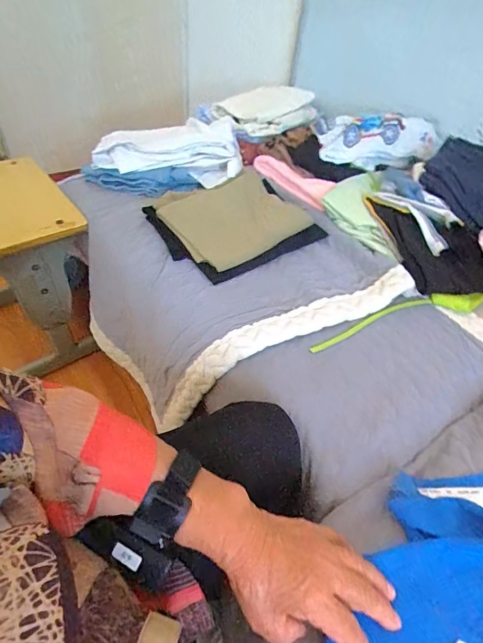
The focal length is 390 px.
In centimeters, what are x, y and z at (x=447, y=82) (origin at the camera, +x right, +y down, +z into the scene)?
(59.0, -68.5, 110.4)

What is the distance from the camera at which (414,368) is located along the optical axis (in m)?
0.49

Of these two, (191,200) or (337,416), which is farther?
(191,200)

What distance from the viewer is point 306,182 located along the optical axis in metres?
0.80

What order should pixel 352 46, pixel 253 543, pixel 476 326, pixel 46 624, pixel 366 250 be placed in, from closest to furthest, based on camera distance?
pixel 46 624
pixel 253 543
pixel 476 326
pixel 366 250
pixel 352 46

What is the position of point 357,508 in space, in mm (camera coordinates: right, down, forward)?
(122, 198, 409)

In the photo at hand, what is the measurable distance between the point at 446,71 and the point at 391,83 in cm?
15.0

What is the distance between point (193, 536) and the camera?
0.30 metres

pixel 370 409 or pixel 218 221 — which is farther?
pixel 218 221

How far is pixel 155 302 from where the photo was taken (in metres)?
0.66

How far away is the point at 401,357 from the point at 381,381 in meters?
0.05

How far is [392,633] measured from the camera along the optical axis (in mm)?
315

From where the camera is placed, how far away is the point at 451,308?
0.61 m

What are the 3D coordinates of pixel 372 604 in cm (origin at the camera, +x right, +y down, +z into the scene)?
(10.5, 22.8, 31.0)

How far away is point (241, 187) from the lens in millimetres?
728

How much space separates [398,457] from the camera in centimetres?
44.7

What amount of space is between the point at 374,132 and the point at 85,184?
2.046 ft

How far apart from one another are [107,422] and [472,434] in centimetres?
42.2

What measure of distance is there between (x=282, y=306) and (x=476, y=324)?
30.4 cm

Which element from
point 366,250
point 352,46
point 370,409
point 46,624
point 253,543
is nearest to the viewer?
point 46,624

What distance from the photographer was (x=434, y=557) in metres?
0.35

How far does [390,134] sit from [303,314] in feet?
1.62
